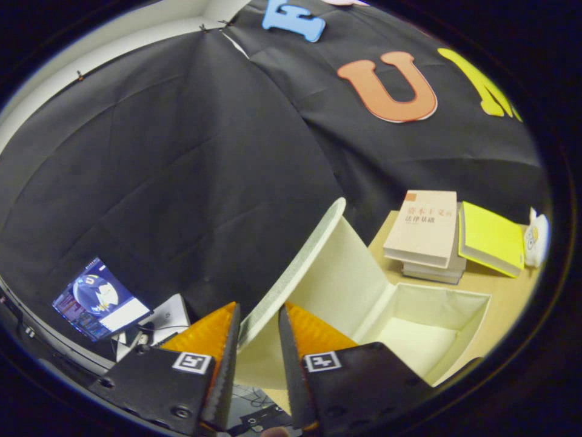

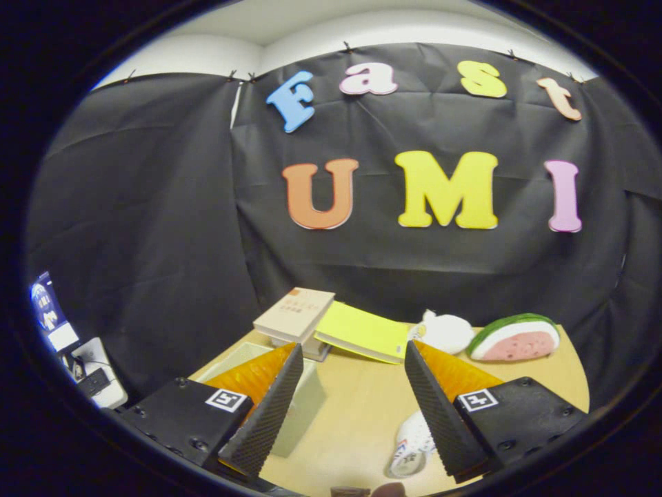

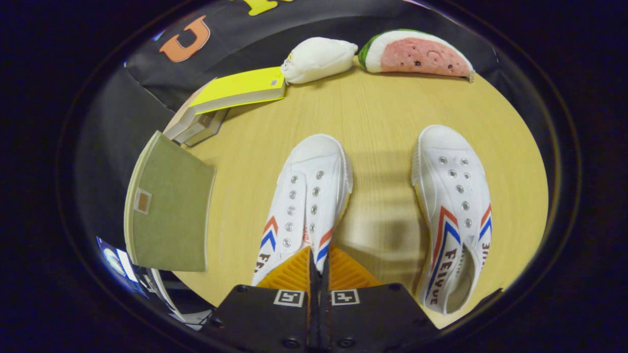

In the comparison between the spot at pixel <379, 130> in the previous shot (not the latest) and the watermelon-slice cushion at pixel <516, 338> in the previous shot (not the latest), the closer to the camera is the watermelon-slice cushion at pixel <516, 338> in the previous shot (not the latest).
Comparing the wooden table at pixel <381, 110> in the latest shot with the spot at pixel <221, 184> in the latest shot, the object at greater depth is the spot at pixel <221, 184> in the latest shot.
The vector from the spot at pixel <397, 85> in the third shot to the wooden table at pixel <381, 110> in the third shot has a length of 10 cm.
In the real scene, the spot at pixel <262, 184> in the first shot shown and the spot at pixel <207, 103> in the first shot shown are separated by 43 cm, point to point.
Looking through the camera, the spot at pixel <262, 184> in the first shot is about 71 cm away.
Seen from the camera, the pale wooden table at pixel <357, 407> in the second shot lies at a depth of 38 cm.
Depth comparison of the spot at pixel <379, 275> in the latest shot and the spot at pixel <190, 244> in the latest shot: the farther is the spot at pixel <190, 244> in the latest shot.
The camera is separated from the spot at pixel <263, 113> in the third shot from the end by 66 cm.
